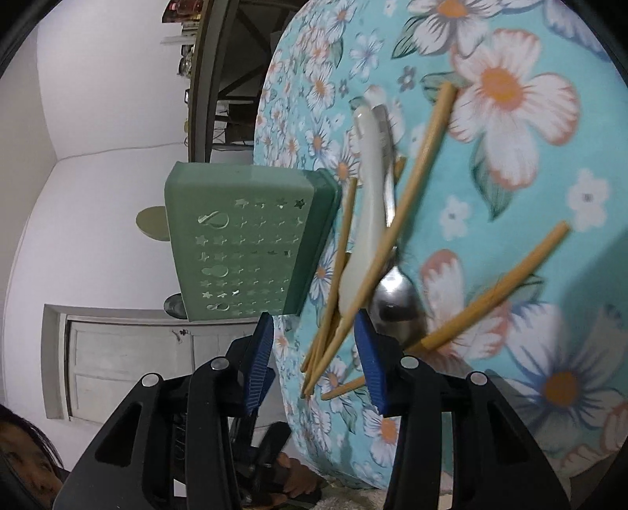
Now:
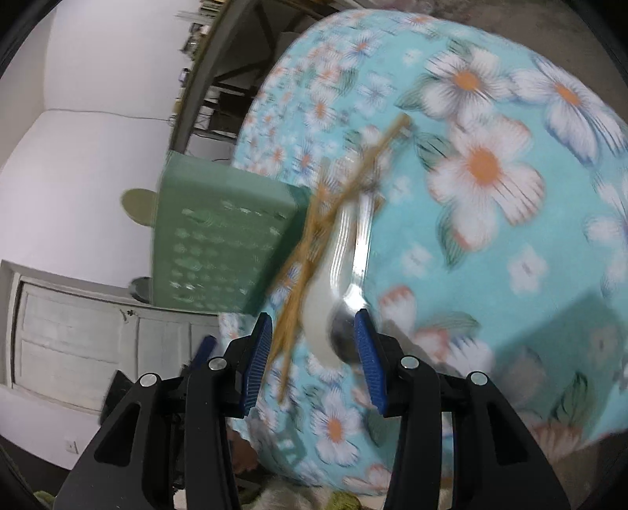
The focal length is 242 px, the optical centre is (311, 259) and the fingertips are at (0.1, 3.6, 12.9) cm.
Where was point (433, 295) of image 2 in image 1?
[481, 254]
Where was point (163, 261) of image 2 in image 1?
[188, 274]
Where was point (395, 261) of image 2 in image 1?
[430, 224]
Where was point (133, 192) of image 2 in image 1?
[145, 212]
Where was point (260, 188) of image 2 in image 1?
[271, 178]
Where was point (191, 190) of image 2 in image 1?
[200, 194]
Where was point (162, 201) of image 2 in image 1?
[172, 211]
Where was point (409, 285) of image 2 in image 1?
[452, 248]
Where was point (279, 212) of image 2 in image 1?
[298, 199]
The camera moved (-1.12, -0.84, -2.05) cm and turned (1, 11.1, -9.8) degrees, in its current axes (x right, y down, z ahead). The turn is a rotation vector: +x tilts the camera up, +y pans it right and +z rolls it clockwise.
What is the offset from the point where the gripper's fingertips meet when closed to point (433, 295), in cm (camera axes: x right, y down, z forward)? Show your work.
In image 1: (481, 254)
Lens distortion: too large to triangulate
Depth ≈ 11.0 cm
Right of the camera ≈ 6.2 cm
Down from the camera ≈ 1.8 cm
From the fingertips = (right, down, depth) − fingertips = (6.2, 1.8, 11.0) − (0.1, 3.6, 12.9) = (6.1, -1.8, -1.9) cm
Is that point where the fingertips would close? no
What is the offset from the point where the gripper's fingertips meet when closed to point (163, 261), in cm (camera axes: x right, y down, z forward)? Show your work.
In image 1: (188, 274)
Lens distortion: too large to triangulate
Depth ≈ 20.6 cm
Right of the camera ≈ -14.6 cm
Down from the camera ≈ 0.2 cm
From the fingertips = (right, down, depth) − fingertips = (-14.6, 0.2, 20.6) − (0.1, 3.6, 12.9) = (-14.7, -3.4, 7.7) cm
Is that point where the fingertips would close? no
